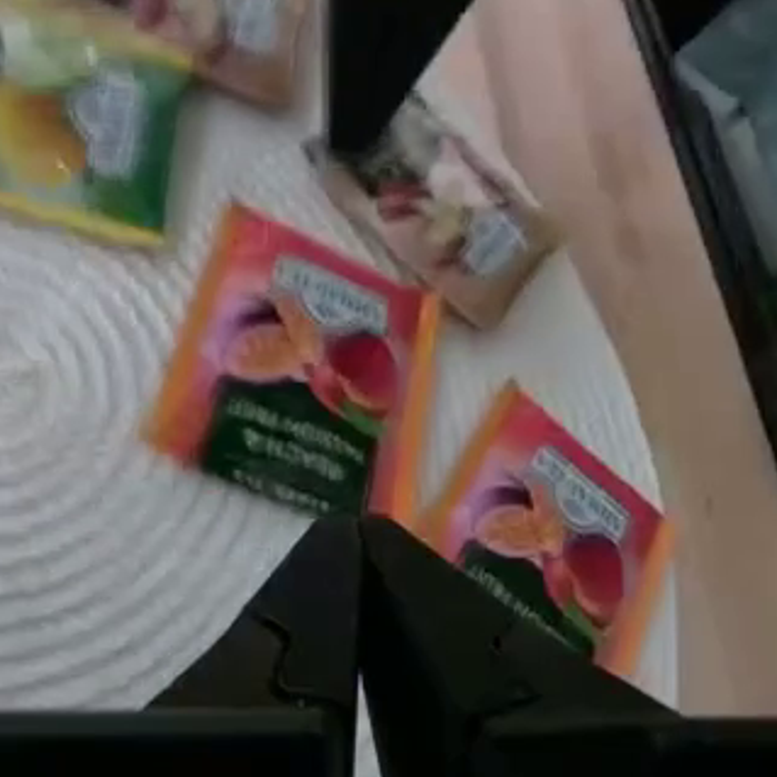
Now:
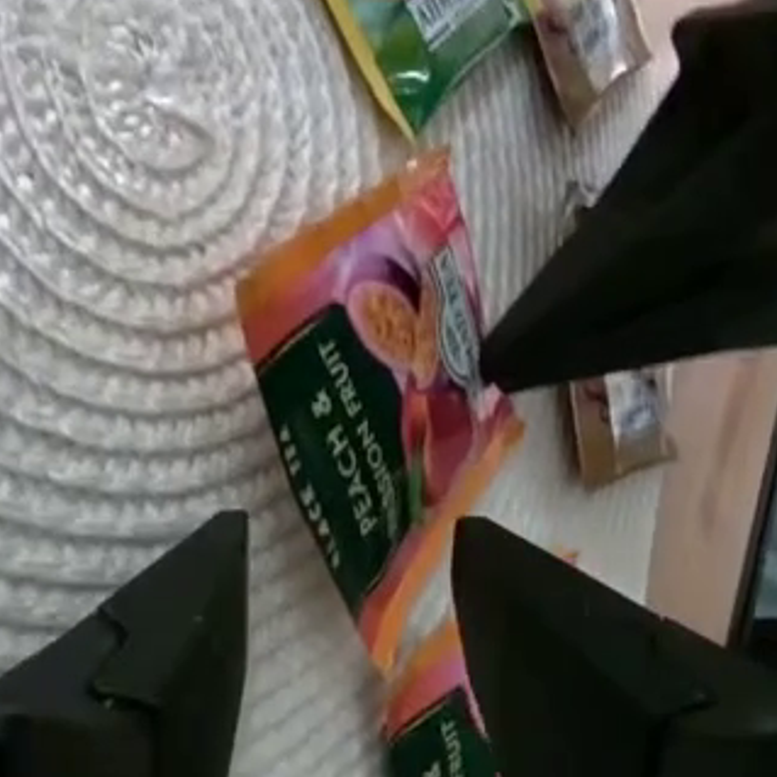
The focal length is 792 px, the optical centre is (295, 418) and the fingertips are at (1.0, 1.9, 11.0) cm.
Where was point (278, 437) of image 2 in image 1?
[234, 479]
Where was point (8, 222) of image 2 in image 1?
out of view
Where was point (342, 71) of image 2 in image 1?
[86, 246]
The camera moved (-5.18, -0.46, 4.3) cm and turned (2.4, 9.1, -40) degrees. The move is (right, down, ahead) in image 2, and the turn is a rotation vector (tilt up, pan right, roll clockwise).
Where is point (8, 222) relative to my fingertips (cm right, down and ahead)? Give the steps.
Match in image 1: out of view, so can't triangulate
Estimated depth ≈ 10.1 cm
Right of the camera = (x - centre x) · depth / focal length = (8 - 295) · 10.1 / 792 = -3.7 cm
Down from the camera = (y - centre y) · depth / focal length = (222 - 418) · 10.1 / 792 = -2.5 cm
Offset = (right, down, depth) - fingertips = (-3.7, -2.5, 10.1) - (1.0, 1.9, 11.0) = (-4.7, -4.4, -0.9) cm
Would the fingertips close on that exact spot? no
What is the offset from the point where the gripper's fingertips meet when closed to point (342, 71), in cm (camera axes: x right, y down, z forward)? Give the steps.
Match in image 1: (86, 246)
Lens distortion: small
Corrected for the turn = (86, 246) rotated by (-2.4, -9.1, 40) degrees = (115, 132)
Shift in x = 115 - 342 = -227 px
Pixels from centre = 115 - 295 = -180 px
Depth = (focal length · move right - pixels from centre · move ahead) / shift = (792 · (-5.18) - (-180) · 4.3) / (-227) = (-4102.56 - (-774)) / (-227) = -3328.56 / (-227) = 14.7 cm
Right of the camera = (x - centre x) · depth / focal length = (342 - 295) · 14.7 / 792 = 0.9 cm
Down from the camera = (y - centre y) · depth / focal length = (71 - 418) · 14.7 / 792 = -6.4 cm
Offset = (right, down, depth) - fingertips = (0.9, -6.4, 14.7) - (1.0, 1.9, 11.0) = (-0.1, -8.3, 3.7) cm
Would the fingertips close on that exact spot? no
